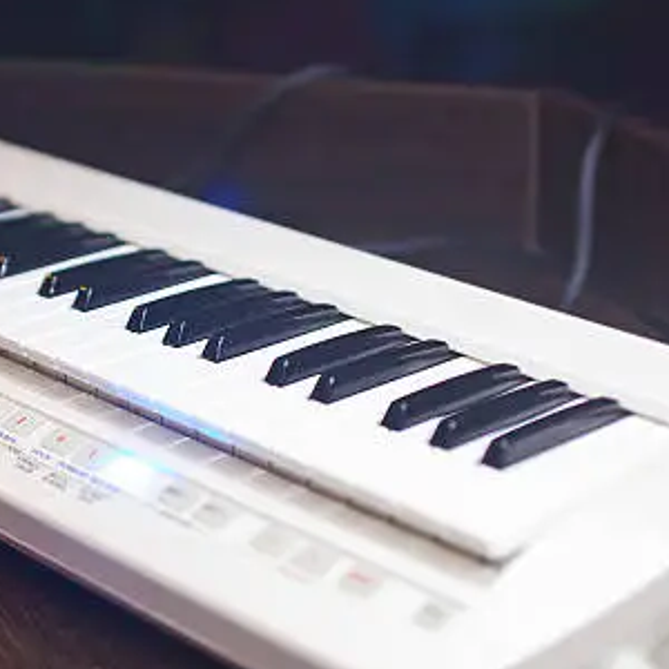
[request] Checking: how far is the black piano key near (380, 369) from my camera right now?
[reply] 109.2 centimetres
[request] Along the viewing direction, how far away is the keyboard keys row?
[reply] 115.1 centimetres
[request] Give the depth of pixel (284, 585) relative to the camera.
[reply] 97.4 centimetres
[request] what depth is pixel (279, 139) at
[reply] 163.2 centimetres
[request] What depth does the camera see pixel (74, 141) at?
[reply] 167.4 centimetres
[request] Can you tell how far pixel (99, 456) is from the camera?
[reply] 107.8 centimetres
[request] What's the spatial distance between the keyboard keys row near (217, 326) and the black piano key near (380, 369)?
[reply] 9.7 centimetres
